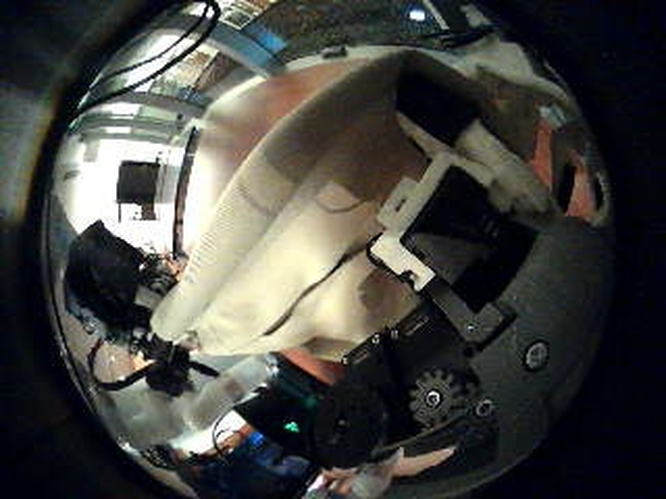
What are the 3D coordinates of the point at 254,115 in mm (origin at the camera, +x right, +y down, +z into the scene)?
(-175, -314, 286)

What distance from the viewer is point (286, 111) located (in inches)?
9.61

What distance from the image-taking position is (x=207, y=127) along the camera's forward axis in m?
0.420

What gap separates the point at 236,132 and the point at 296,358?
0.566 meters

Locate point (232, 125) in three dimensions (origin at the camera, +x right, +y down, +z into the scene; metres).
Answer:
(-0.272, -0.342, 0.331)

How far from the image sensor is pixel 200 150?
1.425 feet

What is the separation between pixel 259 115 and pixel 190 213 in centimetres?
45.5

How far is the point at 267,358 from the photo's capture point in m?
0.392

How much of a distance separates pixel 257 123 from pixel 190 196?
0.433 m

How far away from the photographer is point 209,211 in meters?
0.390

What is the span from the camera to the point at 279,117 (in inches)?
9.91

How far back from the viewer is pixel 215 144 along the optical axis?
37.5cm

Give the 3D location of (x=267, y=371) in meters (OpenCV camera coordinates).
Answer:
(-0.186, 0.389, 0.384)

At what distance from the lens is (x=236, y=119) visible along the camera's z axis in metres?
0.323

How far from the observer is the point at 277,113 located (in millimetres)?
254
